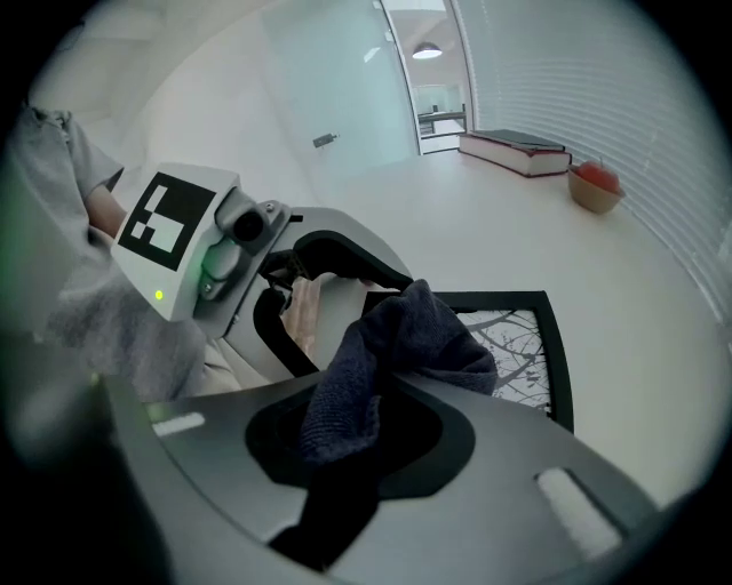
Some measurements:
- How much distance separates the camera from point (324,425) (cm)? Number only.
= 6.5
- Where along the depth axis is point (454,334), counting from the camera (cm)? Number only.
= 10.9
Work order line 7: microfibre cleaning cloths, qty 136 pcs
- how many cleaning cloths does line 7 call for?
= Line 7 calls for 136 pcs.
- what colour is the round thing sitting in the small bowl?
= It's red.
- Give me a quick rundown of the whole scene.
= A gripper is holding a dark cloth over a black-framed picture with a branch pattern on a white table. A second gripper device with a black-and-white marker is on the left, next to a person in grey. Further back there's a thick book and a small bowl with something red in it, with a glass door and window blinds behind.
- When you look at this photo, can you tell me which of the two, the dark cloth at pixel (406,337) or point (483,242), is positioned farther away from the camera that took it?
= point (483,242)
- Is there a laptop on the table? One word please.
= No
